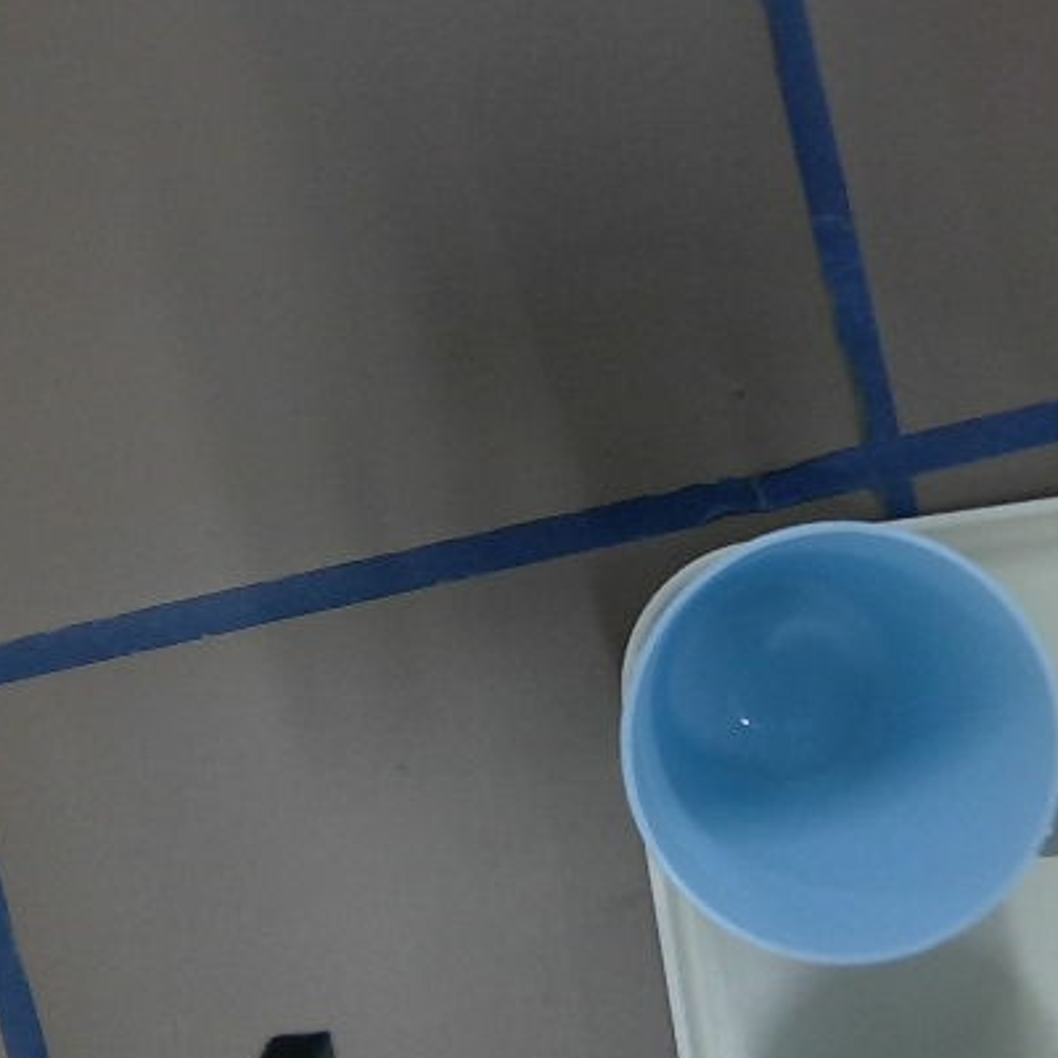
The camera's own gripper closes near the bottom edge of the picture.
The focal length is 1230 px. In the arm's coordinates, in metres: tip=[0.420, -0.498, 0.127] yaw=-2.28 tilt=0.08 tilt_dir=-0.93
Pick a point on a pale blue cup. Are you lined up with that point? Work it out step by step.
Pale blue cup: pixel (845, 731)
Spot straight below the gripper: (654, 832)
Gap right in the picture: about 0.044 m
Gap up in the picture: about 0.025 m
Picture right, in the arm's axes = (cos(yaw), sin(yaw)) = (cos(-2.28), sin(-2.28)) = (-0.651, -0.759)
Picture up, in the arm's axes = (-sin(yaw), cos(yaw)) = (0.759, -0.651)
Move = gap right * picture right + gap up * picture up = 0.044 * (-0.651, -0.759) + 0.025 * (0.759, -0.651) = (-0.010, -0.050) m
Target = tip + move = (0.420, -0.498) + (-0.010, -0.050) = (0.410, -0.548) m
Distance to move = sqrt((-0.010)^2 + (-0.050)^2) = 0.051 m
Lined up (within 0.02 m)? 0.051 >= 0.02, so no
